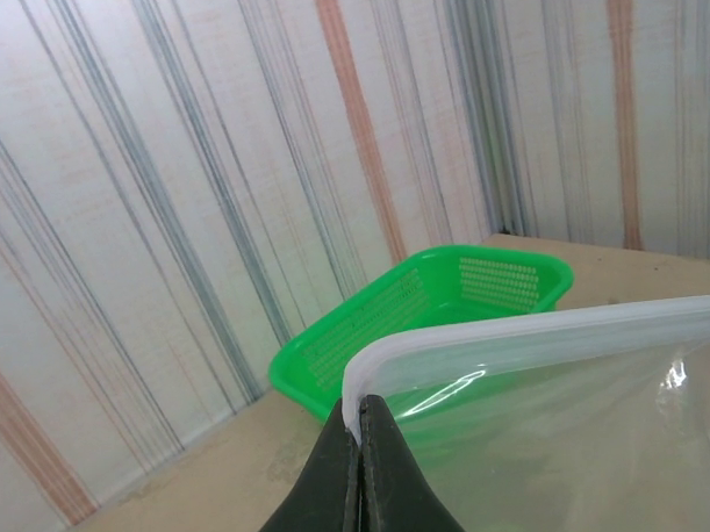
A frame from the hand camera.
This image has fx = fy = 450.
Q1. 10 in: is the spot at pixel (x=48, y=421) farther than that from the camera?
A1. yes

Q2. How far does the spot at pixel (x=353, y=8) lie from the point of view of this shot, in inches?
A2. It's about 28.2 in away.

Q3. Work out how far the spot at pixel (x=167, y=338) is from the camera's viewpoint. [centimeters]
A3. Somewhere near 62.6 cm.

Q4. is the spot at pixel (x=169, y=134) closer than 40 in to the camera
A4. yes

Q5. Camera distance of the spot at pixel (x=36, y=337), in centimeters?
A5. I'd estimate 53.5 cm.

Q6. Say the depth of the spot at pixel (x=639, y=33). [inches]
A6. Around 26.1 in.

